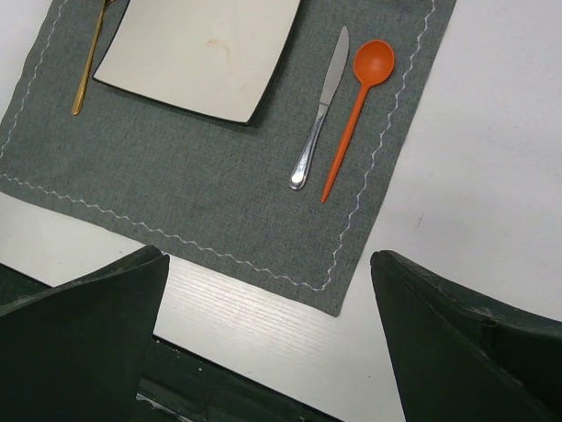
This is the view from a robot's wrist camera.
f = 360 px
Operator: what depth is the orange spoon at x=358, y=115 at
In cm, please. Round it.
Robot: I'd estimate 38 cm.
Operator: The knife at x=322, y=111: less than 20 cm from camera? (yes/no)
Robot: No.
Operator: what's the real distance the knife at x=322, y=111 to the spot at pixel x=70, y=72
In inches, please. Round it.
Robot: Roughly 13 in in a straight line.
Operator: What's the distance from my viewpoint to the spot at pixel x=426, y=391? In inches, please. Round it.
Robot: Roughly 4 in.
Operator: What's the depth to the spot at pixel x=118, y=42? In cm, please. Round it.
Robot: The camera is 43 cm from the spot at pixel x=118, y=42.
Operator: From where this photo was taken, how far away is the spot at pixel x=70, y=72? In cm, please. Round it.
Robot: Roughly 45 cm.
